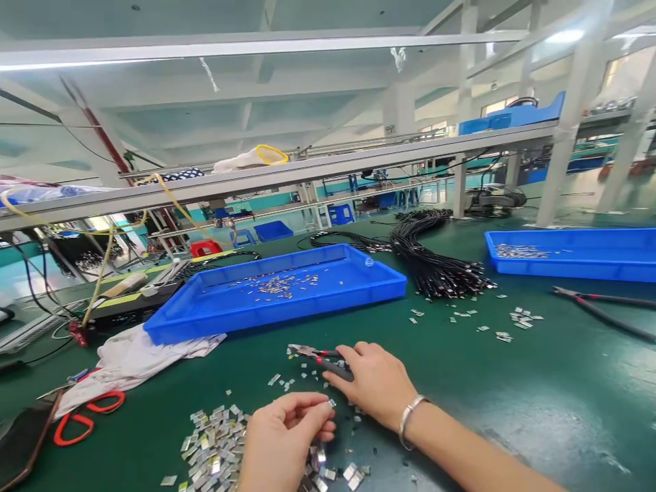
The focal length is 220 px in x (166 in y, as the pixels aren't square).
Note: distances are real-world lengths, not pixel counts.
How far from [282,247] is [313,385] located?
841mm

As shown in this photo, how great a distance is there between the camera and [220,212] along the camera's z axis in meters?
0.523

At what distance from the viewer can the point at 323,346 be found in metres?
0.397

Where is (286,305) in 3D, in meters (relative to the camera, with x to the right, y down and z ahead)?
(-0.088, 0.163, 0.437)

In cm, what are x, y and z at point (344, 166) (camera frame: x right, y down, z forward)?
(3.8, -26.3, 53.8)

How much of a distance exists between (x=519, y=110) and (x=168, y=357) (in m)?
1.304

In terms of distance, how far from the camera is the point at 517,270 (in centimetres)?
56.3

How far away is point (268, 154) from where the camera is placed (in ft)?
1.440

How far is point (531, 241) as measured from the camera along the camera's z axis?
71.8cm

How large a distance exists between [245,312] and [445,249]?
2.959 ft

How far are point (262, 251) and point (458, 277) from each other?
0.845m

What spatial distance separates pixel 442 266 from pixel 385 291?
0.165 meters

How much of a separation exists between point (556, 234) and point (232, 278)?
3.297 feet

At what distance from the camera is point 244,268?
745mm

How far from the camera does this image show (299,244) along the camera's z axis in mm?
1087

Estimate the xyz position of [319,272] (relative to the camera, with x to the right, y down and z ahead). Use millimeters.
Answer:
(-31, 113, 709)

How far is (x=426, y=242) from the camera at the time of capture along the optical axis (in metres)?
1.092

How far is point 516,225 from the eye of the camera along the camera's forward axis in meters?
0.930
